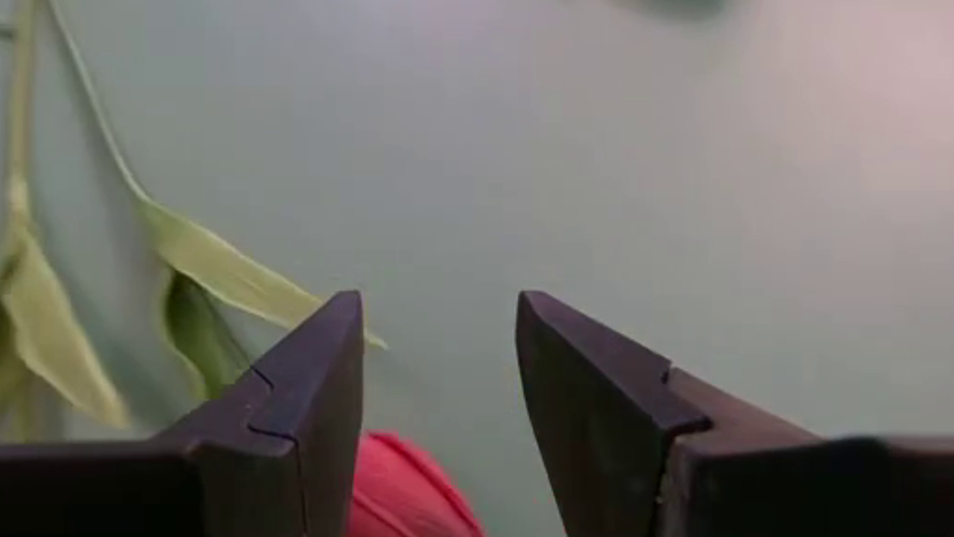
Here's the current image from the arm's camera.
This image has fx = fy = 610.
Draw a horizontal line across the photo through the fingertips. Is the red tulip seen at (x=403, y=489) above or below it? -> below
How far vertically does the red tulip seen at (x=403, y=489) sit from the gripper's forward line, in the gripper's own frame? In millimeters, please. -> down: 59 mm
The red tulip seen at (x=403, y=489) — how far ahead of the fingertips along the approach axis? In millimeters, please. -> around 18 mm
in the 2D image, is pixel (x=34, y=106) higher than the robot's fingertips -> yes
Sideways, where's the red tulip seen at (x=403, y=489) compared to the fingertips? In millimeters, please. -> left: 9 mm
